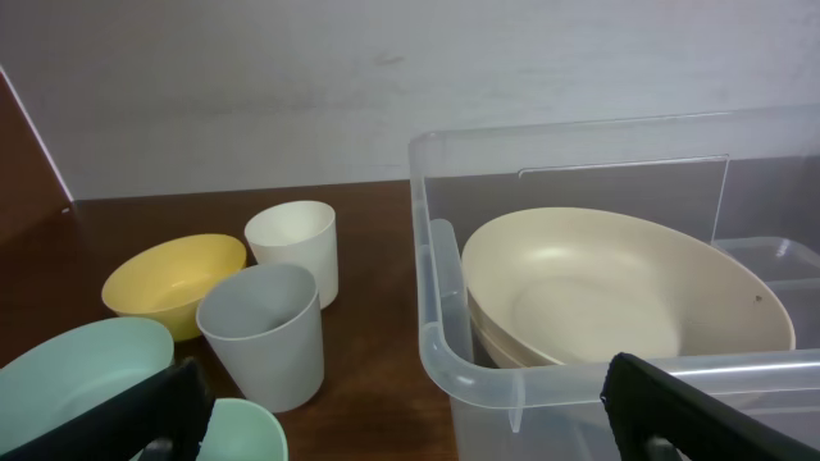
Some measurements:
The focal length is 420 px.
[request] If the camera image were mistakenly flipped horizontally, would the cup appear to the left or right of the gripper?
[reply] right
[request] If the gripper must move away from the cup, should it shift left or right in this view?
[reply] right
